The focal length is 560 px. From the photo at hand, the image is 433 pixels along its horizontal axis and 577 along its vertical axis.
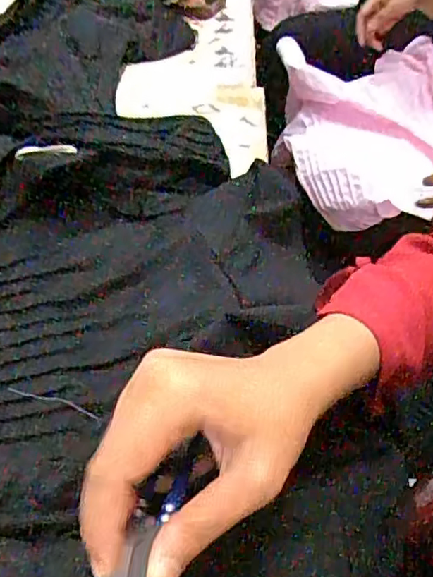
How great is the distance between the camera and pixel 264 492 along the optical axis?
0.210 metres

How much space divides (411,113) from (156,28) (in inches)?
17.61

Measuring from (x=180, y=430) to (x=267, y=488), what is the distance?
4.2 cm

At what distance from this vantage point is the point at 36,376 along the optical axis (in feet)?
1.185

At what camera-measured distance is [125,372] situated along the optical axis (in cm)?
36.6

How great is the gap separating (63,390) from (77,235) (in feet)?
0.492

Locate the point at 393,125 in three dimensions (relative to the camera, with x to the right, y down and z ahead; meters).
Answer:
(0.301, -0.269, 0.959)

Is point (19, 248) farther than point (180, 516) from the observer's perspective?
Yes

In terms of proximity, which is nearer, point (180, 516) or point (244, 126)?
point (180, 516)

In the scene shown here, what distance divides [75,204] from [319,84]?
708 millimetres

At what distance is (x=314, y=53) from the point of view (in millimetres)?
1148

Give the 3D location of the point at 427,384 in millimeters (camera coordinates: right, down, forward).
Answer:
(123, 56, 307)

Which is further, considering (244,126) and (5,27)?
(5,27)

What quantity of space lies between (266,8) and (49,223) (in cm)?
108.8

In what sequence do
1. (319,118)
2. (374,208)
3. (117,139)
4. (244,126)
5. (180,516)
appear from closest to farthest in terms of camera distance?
(180,516), (117,139), (244,126), (374,208), (319,118)

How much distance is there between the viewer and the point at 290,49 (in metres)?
1.122

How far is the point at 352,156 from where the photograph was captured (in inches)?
35.80

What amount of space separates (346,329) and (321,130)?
0.789m

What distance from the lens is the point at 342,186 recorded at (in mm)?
885

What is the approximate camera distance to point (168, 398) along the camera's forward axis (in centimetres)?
20.7

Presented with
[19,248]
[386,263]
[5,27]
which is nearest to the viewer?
[386,263]

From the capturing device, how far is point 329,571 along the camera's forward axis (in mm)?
298

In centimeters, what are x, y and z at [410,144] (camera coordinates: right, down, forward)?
(32.1, -23.1, 92.7)
